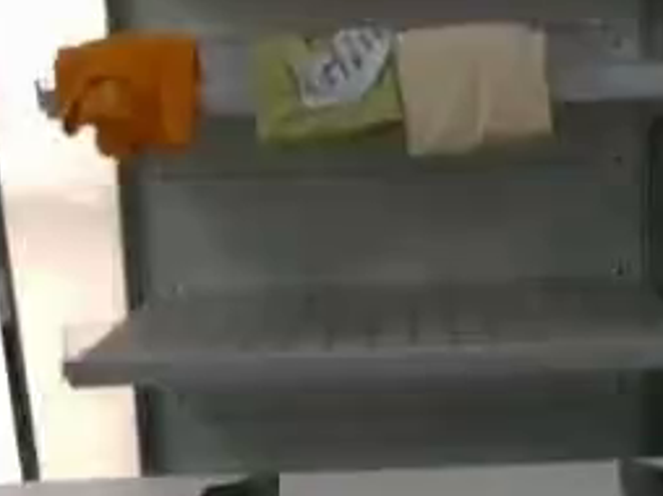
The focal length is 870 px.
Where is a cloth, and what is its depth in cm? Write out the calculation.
Location: (468, 69)
Edge pixels: (402, 94), (545, 81)
Size in the image = sqrt((545 - 402)**2 + (94 - 81)**2) = 144 px
True size ~ 18.4 cm
Distance from the camera = focal length * true size / size in the image = 870 * 18.4 / 144 = 111.2 cm
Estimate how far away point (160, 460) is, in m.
1.59
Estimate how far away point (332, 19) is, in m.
1.48
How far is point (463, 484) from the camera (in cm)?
61.7
